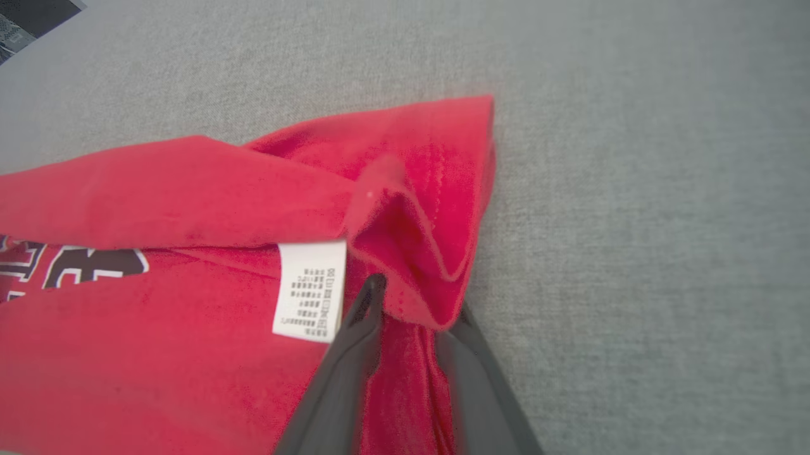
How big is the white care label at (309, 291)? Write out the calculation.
Actual span: about 3.0 cm
Edges: (306, 339), (313, 243)
Span in the image = sqrt((313 - 306)^2 + (339 - 243)^2) = 96 px
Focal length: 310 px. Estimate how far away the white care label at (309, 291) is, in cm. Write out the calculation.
Depth = focal length * actual span / span in the image = 310 * 3.0 / 96 = 9.7 cm
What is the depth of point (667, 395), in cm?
7.6
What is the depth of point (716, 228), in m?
0.08
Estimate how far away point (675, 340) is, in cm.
7.7
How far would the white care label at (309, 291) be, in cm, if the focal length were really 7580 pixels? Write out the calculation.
Depth = focal length * actual span / span in the image = 7580 * 3.0 / 96 = 236.9 cm
